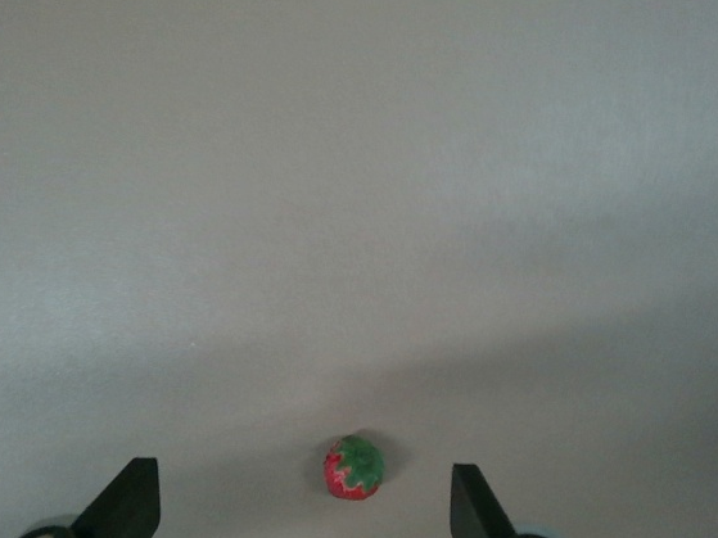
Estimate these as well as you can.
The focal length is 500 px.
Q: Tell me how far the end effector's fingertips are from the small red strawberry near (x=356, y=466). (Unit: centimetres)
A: 8.9 cm away.
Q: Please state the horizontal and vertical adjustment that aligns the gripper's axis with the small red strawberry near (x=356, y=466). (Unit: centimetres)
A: Move the gripper 2.0 cm right and 2.7 cm down.
